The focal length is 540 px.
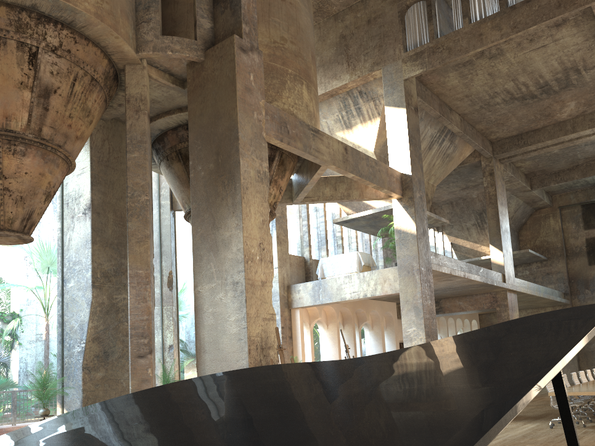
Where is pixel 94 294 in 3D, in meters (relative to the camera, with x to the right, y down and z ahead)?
(-3.59, 1.27, 9.55)

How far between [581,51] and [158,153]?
11.3 meters

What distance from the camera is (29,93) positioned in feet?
25.3

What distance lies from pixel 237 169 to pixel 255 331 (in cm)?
236

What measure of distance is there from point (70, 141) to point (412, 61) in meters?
9.36

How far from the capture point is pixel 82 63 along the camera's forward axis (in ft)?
26.9

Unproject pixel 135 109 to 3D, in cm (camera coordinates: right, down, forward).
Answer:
(-248, -172, 868)

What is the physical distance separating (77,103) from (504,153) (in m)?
16.0

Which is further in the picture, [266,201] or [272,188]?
[272,188]

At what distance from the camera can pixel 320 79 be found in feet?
54.2

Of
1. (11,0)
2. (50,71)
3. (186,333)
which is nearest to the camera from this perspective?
(11,0)

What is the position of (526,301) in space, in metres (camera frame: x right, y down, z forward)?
(10.07, 3.43, 23.42)

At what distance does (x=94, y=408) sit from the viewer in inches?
48.7

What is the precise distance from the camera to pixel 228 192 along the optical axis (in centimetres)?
804

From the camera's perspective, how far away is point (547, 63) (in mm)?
15420

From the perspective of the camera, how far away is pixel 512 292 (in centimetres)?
1947

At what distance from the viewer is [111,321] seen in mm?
9786

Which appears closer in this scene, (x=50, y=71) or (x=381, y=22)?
(x=50, y=71)

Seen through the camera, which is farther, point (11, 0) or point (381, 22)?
point (381, 22)

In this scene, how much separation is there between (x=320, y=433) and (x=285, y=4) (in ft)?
38.9

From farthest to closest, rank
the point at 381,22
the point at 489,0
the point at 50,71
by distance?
the point at 381,22 → the point at 489,0 → the point at 50,71

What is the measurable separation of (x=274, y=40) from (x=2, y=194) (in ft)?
19.5

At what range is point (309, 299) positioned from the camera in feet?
51.9
